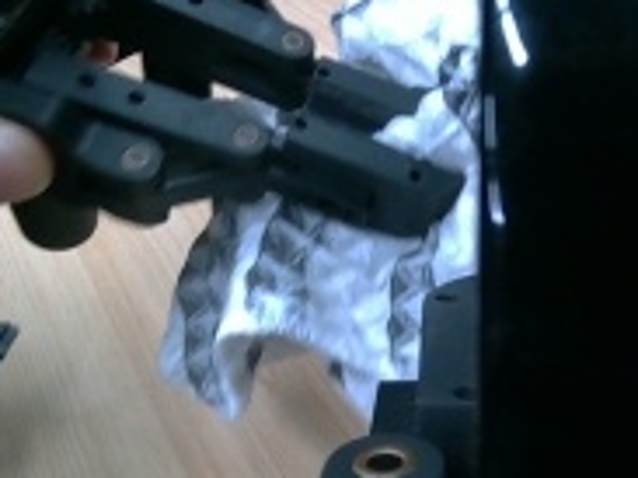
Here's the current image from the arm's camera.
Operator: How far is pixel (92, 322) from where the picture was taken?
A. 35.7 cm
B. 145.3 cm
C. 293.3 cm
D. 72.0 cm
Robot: A
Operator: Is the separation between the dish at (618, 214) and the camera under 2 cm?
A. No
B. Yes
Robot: A
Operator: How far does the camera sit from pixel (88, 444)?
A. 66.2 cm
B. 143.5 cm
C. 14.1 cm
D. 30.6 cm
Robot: D
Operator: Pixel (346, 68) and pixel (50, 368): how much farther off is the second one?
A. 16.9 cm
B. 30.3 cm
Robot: A
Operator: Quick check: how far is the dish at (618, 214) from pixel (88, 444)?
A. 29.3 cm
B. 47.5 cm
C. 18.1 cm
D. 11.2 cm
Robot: A
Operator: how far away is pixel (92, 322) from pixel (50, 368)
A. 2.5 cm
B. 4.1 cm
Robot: A
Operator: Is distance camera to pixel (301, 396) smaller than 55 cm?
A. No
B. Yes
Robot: B
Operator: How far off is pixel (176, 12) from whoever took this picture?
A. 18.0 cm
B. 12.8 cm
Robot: A
